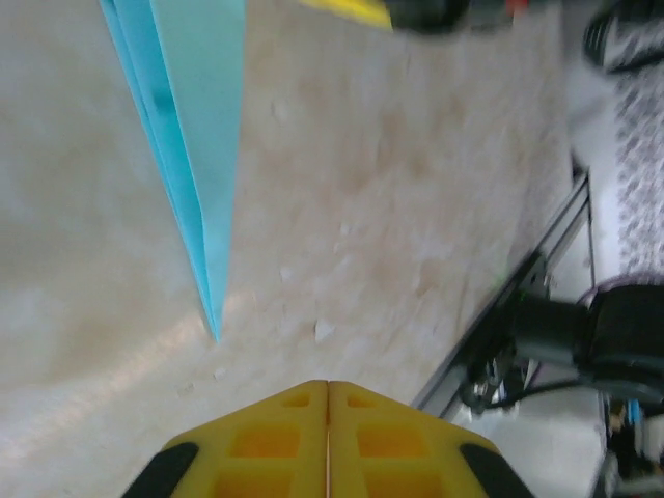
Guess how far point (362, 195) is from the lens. Point (362, 195) sits about 24.1 centimeters away.
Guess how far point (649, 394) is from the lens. Point (649, 394) sits about 29.2 centimeters away.
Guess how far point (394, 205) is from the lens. Point (394, 205) sits about 26.4 centimeters away.
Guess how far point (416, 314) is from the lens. Point (416, 314) sits about 29.0 centimeters away.
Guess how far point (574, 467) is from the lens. Point (574, 467) sits about 63.5 centimeters away.
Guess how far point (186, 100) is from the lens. Point (186, 100) sits about 16.0 centimeters away.
